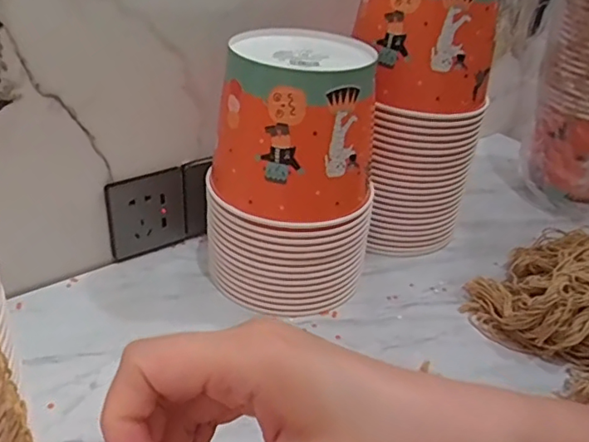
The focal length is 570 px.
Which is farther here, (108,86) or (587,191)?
(587,191)

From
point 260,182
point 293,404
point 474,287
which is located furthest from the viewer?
point 474,287

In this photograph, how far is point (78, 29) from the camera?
47.7 cm

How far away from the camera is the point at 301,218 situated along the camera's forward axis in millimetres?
499

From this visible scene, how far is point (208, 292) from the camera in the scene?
0.576 metres

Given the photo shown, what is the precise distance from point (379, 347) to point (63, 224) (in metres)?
0.326

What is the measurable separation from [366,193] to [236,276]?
5.87 inches

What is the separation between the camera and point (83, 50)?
48.7 centimetres

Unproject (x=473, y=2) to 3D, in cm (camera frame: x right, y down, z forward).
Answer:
(16.3, -19.9, 52.6)

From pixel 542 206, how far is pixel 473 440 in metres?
0.614

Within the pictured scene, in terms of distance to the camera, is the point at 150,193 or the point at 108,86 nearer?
the point at 108,86

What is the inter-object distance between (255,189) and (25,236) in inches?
8.89

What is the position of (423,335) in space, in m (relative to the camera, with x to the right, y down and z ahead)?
(0.123, 0.109, 0.547)

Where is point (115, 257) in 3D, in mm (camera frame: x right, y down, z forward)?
(-190, 39, 598)

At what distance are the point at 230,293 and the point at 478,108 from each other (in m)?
0.314

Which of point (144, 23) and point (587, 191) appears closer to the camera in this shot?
point (144, 23)

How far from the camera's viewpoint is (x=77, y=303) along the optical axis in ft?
1.783

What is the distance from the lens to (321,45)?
1.728ft

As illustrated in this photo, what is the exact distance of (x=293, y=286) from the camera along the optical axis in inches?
21.41

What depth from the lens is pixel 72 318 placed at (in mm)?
525

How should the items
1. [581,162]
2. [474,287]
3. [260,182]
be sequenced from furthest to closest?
[581,162], [474,287], [260,182]

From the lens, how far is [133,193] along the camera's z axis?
0.577m

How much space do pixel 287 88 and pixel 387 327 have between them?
0.250 meters
